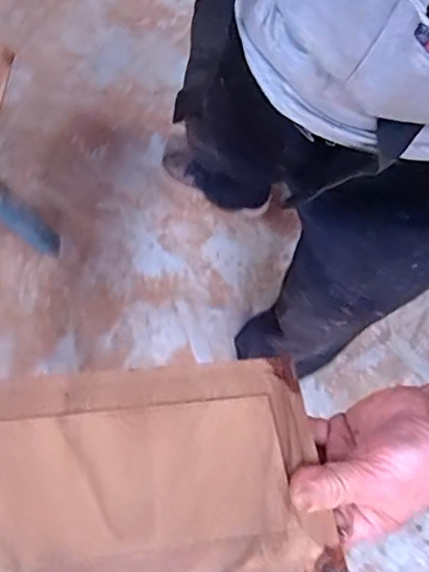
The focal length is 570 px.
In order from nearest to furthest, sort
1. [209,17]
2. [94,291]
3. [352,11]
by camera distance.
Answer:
[352,11]
[209,17]
[94,291]

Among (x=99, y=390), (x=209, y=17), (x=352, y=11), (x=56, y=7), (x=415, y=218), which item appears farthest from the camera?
(x=56, y=7)

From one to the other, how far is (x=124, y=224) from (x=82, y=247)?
10.6cm

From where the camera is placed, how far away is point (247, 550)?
1.154 ft

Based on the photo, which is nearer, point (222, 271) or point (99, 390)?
point (99, 390)

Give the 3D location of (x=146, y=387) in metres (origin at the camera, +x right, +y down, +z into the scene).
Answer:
(-0.046, 0.067, 0.381)

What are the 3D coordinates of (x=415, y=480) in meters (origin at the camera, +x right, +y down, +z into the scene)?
(0.122, 0.118, 0.369)

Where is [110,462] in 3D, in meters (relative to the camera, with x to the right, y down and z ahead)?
(-0.063, 0.106, 0.346)

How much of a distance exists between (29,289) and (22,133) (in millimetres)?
378

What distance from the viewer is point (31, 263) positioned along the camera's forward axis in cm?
119.9

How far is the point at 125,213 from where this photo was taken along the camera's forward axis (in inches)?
49.89

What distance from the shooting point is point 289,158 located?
56.9 cm

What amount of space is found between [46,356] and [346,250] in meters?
0.72

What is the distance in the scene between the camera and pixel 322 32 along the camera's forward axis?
30.7 cm

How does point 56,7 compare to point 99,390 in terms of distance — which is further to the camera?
point 56,7

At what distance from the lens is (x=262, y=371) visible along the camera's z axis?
41.0 centimetres

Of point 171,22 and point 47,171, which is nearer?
point 47,171

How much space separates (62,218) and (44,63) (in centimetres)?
41.3

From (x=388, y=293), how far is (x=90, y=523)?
39.7 centimetres

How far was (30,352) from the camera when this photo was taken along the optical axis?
3.671ft

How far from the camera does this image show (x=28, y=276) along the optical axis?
3.882 ft

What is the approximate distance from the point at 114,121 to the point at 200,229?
33.8 cm

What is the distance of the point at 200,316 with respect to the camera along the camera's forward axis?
1223 mm
